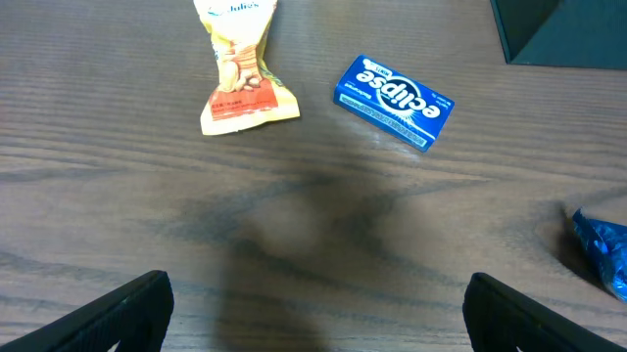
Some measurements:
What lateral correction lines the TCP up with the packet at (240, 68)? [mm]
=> 50 mm left
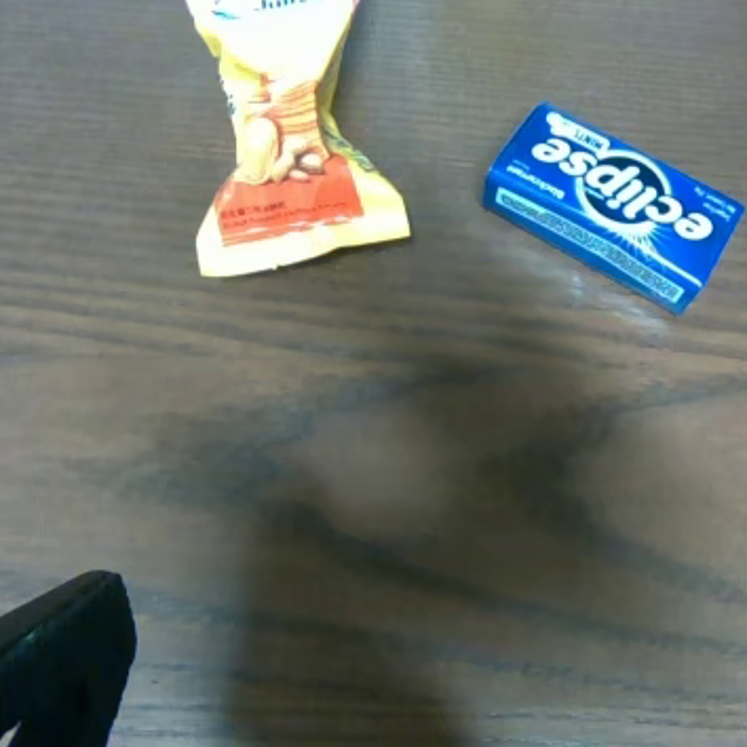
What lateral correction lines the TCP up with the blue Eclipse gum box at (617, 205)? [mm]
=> 55 mm right
